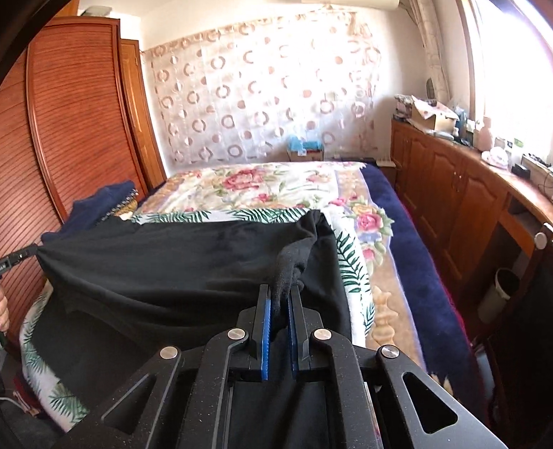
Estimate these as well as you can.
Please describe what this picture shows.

The picture shows a bedroom in which black gripper arms hold a dark cloth over a bed with floral and leaf-print coverings, with a patterned panel on the far wall, wooden cabinets on the right and a reddish-brown wardrobe on the left.

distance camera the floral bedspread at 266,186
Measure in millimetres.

It's about 1168 millimetres away.

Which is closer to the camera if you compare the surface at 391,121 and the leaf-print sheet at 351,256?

The leaf-print sheet at 351,256 is closer to the camera.

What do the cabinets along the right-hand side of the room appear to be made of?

The cabinets appear to be made of reddish-brown wood.

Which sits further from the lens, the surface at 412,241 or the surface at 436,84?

It's the surface at 436,84.

